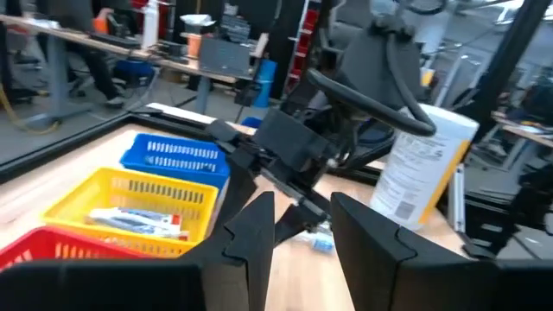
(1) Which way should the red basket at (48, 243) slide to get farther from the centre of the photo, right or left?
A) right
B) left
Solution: B
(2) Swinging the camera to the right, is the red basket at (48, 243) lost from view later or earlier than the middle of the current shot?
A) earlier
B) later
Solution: A
